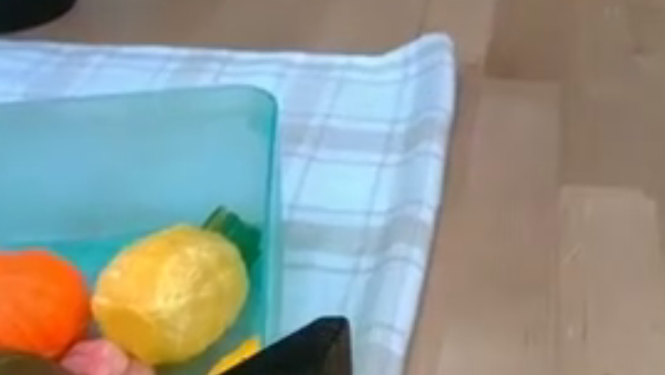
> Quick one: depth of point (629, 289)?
Measured from the camera, point (629, 289) is 0.330 m away.
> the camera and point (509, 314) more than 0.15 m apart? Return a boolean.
True
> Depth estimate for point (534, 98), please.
The range from the camera to point (534, 98) is 0.457 m.
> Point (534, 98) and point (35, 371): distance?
Between point (534, 98) and point (35, 371), the distance is 0.301 m.
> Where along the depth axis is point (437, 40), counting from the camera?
From the viewpoint of this photo, point (437, 40) is 0.466 m away.
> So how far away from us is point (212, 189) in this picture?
From the lens, point (212, 189) is about 0.374 m away.
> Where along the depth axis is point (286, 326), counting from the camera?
Measured from the camera, point (286, 326) is 0.334 m away.
